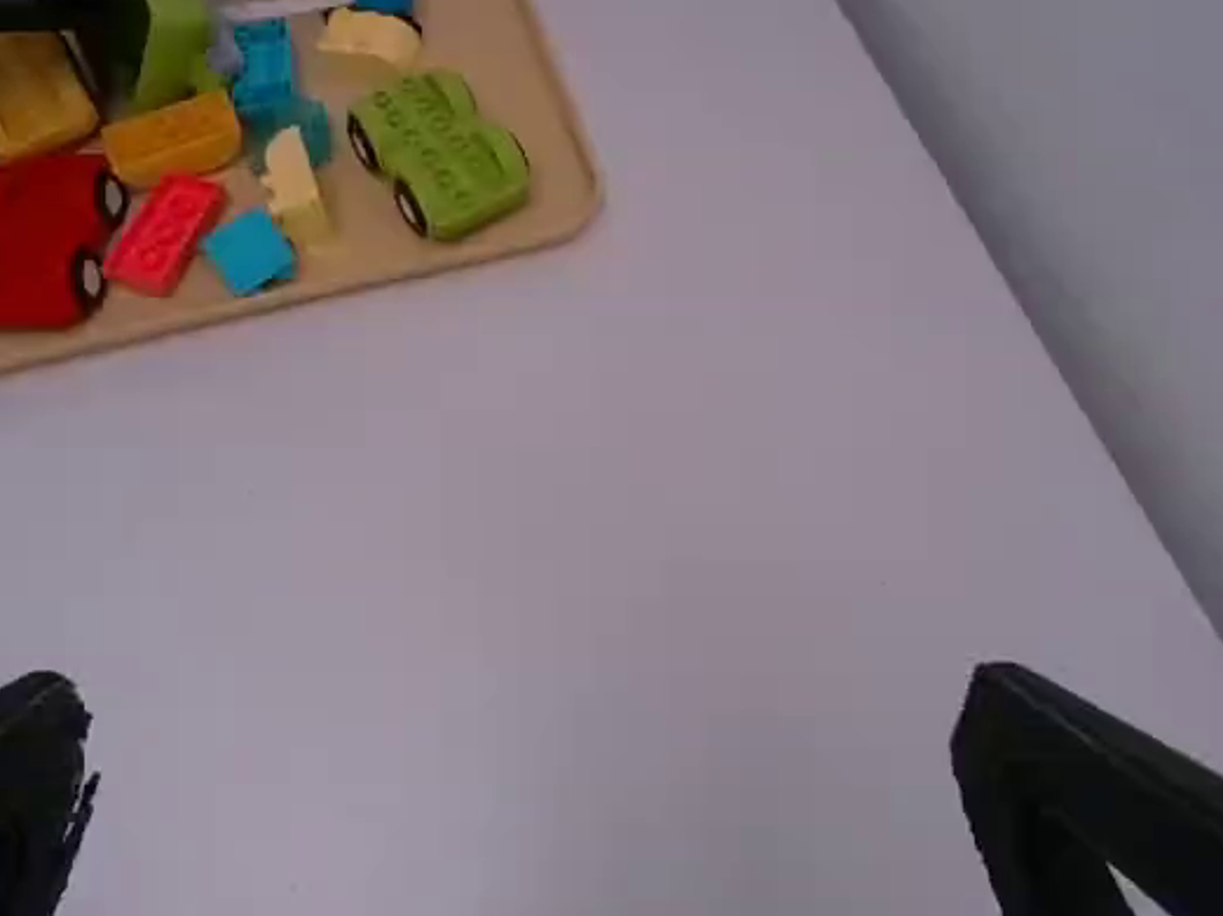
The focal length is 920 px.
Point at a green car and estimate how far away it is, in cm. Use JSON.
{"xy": [448, 162], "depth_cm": 43.4}
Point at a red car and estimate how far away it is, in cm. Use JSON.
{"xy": [26, 258], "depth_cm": 41.3}
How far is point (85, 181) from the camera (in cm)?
43.5
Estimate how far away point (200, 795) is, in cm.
32.4
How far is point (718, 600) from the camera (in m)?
0.351
